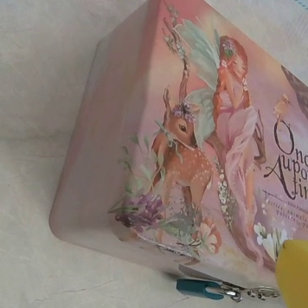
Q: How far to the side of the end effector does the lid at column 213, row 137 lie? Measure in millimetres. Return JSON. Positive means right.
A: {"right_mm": 66}
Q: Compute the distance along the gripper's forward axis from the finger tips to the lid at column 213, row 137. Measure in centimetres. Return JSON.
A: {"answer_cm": 11.4}
